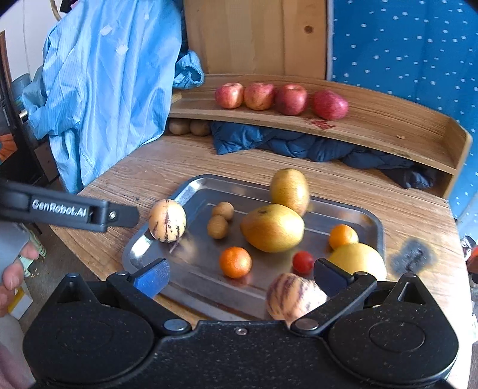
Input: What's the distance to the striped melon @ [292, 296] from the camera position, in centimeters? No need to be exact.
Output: 17 centimeters
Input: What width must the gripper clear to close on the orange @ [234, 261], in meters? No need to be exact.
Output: 0.03 meters
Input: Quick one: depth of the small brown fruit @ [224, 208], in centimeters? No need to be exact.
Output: 29 centimeters
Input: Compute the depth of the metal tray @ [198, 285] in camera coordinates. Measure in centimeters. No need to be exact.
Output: 23 centimeters
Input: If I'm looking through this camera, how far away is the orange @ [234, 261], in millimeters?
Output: 226 millimeters
